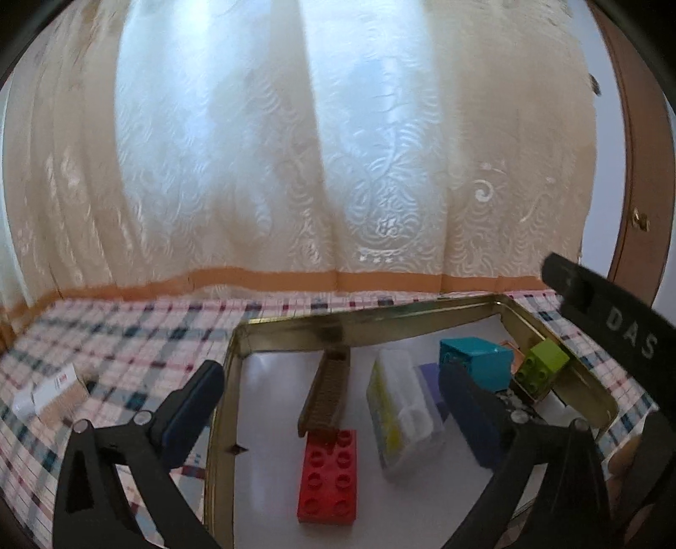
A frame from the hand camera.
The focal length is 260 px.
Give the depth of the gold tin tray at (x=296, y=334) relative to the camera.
22.9 centimetres
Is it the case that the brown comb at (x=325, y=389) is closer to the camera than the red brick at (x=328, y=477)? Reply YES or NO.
NO
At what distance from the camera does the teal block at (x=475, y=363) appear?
15.4 centimetres
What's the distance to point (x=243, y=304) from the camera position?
33.2 centimetres
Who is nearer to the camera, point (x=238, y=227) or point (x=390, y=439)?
point (x=390, y=439)
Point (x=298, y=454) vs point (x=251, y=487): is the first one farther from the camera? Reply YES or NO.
YES
